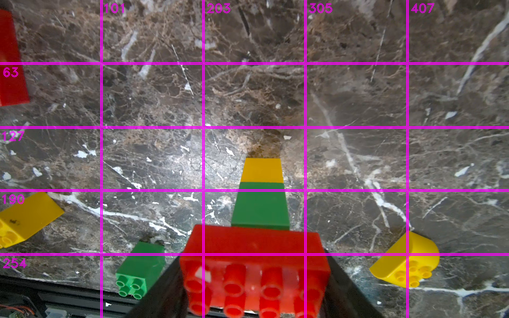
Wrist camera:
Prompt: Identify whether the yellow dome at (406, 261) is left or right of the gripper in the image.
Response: right

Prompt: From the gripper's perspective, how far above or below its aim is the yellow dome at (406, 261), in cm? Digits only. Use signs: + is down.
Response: 7.7

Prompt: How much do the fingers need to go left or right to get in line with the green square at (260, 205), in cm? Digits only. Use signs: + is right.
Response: 0.3

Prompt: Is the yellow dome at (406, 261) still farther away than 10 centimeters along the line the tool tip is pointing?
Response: No.

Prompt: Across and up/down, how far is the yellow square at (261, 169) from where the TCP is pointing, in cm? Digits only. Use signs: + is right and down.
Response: [0.5, -1.7]

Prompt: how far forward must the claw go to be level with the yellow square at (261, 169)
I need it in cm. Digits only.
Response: 6.2

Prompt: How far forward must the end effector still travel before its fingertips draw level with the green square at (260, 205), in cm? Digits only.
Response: 2.2

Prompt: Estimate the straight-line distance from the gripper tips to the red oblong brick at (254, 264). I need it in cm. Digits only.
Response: 2.3

